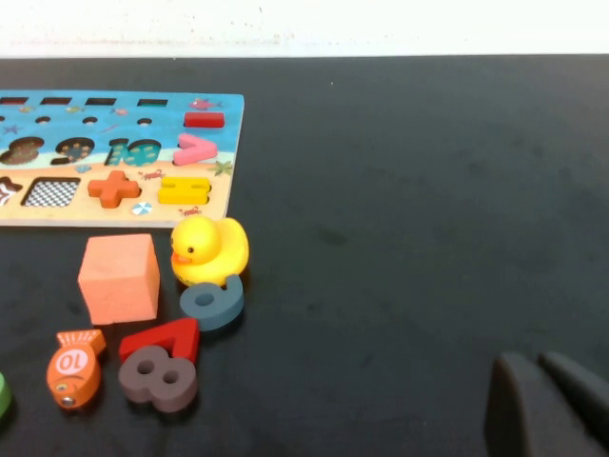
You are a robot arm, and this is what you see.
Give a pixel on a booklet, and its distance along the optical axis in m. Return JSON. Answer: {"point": null, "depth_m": null}
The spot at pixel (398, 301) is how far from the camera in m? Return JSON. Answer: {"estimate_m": 0.353}
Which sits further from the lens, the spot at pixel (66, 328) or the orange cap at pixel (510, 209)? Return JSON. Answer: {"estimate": null}
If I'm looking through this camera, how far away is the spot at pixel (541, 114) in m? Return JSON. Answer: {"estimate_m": 0.507}
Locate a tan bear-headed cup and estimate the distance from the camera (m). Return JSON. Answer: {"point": null, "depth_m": null}
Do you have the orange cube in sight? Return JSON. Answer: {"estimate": true}
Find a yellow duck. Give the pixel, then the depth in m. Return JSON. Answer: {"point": [209, 250], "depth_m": 0.332}
